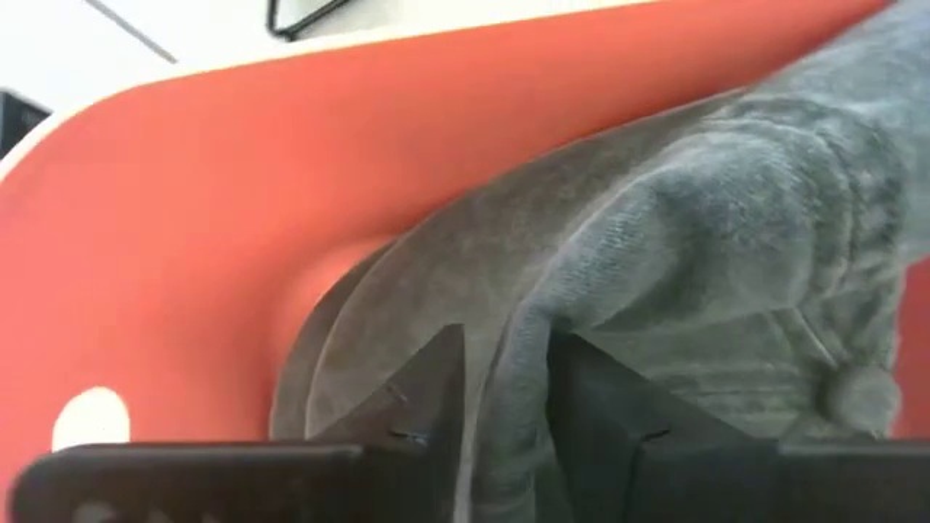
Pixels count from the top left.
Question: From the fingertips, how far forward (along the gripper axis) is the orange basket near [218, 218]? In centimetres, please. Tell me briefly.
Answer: 4 centimetres or so.

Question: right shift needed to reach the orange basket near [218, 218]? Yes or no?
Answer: no

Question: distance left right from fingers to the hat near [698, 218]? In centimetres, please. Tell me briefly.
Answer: From here, 4 centimetres right.

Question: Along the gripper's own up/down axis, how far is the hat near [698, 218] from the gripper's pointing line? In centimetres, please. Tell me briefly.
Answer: You need 3 centimetres up.

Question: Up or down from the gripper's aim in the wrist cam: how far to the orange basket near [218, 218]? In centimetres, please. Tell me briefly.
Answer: About 2 centimetres up.

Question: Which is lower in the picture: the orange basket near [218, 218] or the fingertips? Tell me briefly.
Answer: In the picture, the fingertips appear lower than the orange basket near [218, 218].

